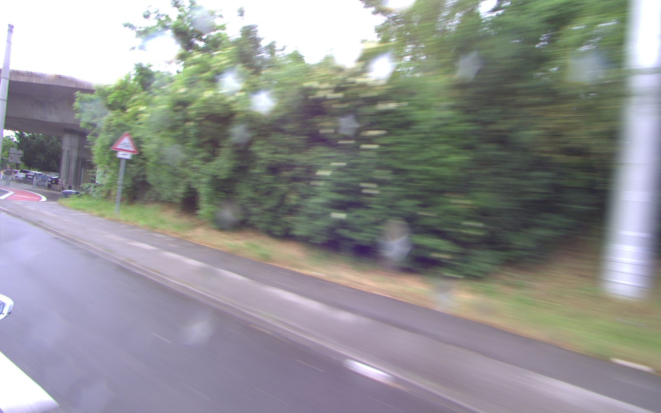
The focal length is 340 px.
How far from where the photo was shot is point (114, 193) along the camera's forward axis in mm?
16583

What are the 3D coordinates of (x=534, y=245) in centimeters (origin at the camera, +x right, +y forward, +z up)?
(387, 650, -56)

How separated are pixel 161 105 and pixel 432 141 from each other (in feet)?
27.2

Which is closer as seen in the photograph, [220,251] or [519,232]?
[519,232]

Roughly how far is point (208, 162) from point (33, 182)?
35.7 metres

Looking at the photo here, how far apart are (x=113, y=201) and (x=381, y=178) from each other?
15522mm

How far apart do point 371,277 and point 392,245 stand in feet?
2.55

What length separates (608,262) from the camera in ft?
20.6

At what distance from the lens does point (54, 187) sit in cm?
3551

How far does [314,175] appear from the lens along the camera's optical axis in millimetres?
8012

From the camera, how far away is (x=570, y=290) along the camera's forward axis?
19.3 feet

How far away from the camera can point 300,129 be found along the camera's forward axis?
782 cm

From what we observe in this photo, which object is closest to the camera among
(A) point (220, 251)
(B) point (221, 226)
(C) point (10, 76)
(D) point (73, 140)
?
(A) point (220, 251)

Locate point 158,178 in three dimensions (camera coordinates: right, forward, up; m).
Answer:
(-6.80, 13.29, 1.39)

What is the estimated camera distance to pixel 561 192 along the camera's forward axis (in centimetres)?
666

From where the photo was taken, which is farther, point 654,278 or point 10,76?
point 10,76

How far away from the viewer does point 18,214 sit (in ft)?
38.2

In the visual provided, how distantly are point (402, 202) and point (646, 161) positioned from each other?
386 centimetres

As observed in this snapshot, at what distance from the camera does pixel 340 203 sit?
7172 mm

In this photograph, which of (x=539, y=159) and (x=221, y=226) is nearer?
(x=539, y=159)

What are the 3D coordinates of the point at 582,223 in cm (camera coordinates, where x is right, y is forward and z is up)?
(477, 646, -14)

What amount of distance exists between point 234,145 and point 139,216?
619 cm

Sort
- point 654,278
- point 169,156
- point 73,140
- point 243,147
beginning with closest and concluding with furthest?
1. point 654,278
2. point 243,147
3. point 169,156
4. point 73,140
